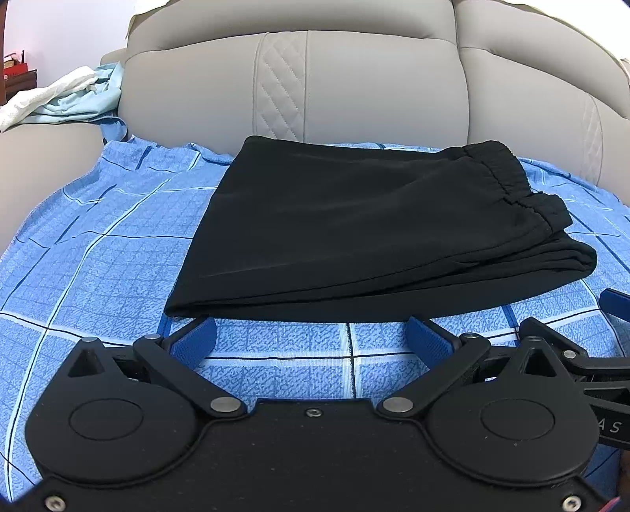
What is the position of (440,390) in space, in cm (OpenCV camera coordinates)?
(3.2, 3.6, 6.4)

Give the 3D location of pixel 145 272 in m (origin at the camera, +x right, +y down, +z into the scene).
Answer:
(-0.116, 0.016, 0.179)

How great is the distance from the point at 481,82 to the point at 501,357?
1.733 ft

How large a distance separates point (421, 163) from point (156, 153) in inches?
15.61

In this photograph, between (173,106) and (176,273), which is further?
(173,106)

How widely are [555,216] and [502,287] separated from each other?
0.10 m

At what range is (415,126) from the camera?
421 mm

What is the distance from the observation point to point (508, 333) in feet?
0.45

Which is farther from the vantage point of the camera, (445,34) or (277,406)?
(445,34)

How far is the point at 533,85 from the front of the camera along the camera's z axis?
1.243ft

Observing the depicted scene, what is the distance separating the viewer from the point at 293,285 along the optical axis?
0.459 ft

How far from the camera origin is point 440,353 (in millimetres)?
99

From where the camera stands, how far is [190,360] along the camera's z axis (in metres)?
0.10

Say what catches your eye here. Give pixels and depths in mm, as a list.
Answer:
- blue checked sheet (99, 252): 191 mm

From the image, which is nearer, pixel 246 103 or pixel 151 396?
pixel 151 396

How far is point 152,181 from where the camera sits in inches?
13.43

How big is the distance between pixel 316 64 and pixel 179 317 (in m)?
0.41

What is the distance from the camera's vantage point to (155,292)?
16.5 centimetres
